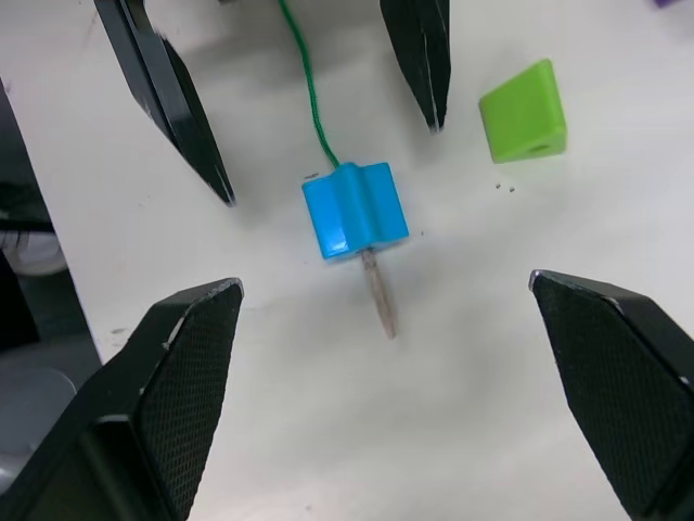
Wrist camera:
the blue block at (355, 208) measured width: 3.2 cm.
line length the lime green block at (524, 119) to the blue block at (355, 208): 7.6 cm.
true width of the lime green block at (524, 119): 3.0 cm.
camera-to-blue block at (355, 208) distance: 15.2 cm.
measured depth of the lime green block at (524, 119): 16.4 cm.
